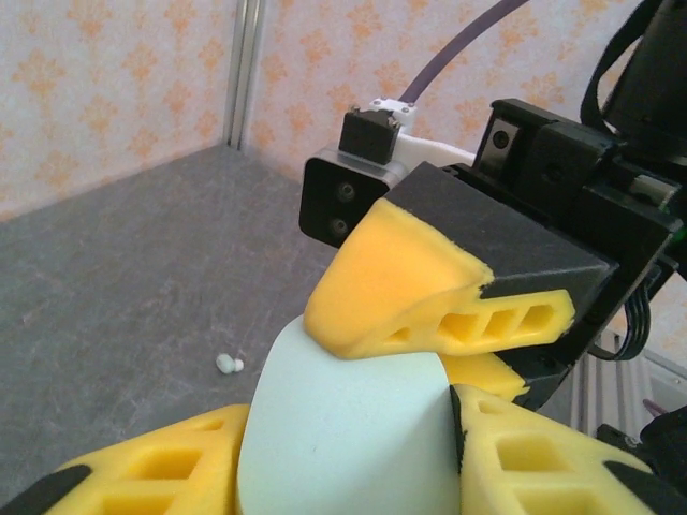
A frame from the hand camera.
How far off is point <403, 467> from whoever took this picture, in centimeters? 7.1 cm
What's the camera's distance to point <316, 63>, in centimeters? 71.1 cm
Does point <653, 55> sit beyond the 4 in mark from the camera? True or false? true
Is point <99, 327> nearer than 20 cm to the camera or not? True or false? false
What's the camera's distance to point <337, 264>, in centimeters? 9.8 cm
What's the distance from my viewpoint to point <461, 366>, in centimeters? 11.7 cm
